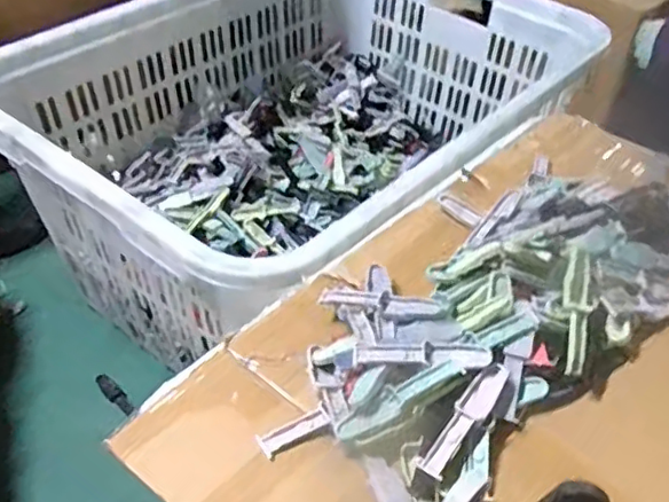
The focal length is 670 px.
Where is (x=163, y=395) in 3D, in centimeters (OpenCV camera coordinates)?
(-13.6, 11.6, 53.3)

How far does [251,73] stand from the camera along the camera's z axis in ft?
4.171

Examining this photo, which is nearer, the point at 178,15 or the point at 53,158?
the point at 53,158

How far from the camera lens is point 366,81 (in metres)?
1.368

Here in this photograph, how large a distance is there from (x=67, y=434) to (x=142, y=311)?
0.671ft

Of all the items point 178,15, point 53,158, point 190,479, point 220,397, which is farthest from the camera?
point 178,15

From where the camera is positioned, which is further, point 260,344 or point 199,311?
point 199,311

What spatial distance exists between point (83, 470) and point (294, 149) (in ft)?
2.123

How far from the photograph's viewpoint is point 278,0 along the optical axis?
4.165 feet

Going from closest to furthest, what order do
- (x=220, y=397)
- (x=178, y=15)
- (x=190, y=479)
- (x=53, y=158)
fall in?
(x=190, y=479) < (x=220, y=397) < (x=53, y=158) < (x=178, y=15)

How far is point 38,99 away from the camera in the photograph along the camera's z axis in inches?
38.74

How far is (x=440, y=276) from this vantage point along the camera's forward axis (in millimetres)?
574

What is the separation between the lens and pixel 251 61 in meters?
1.269

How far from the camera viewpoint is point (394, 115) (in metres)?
1.359

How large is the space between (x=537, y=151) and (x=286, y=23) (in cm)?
67.5

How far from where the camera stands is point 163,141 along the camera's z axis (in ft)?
3.883

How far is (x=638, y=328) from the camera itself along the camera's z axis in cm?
58.9

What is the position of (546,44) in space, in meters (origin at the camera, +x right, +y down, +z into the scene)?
(0.365, -0.350, 1.181)

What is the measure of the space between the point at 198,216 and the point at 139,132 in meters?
0.194

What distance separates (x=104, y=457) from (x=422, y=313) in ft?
1.925

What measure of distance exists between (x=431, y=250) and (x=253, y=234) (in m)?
0.432

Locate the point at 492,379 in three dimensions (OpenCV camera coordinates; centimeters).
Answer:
(12.1, 9.9, 50.1)

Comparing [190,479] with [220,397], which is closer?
[190,479]
